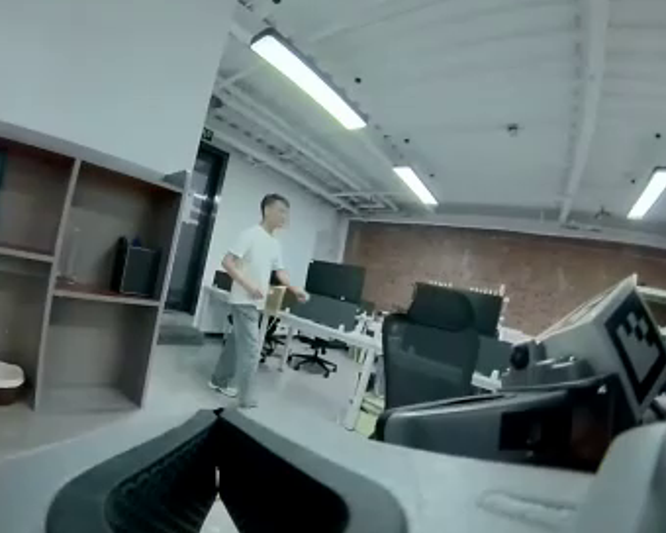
- Could you check if pixel <134, 212> is closer to the camera than 3 feet? Return a boolean.
- true
- Could you check if pixel <151, 91> is closer to the camera than 3 feet? Return a boolean.
- true
- Could you check if pixel <290, 28> is closer to the camera than 10 feet? Return a boolean.
- true
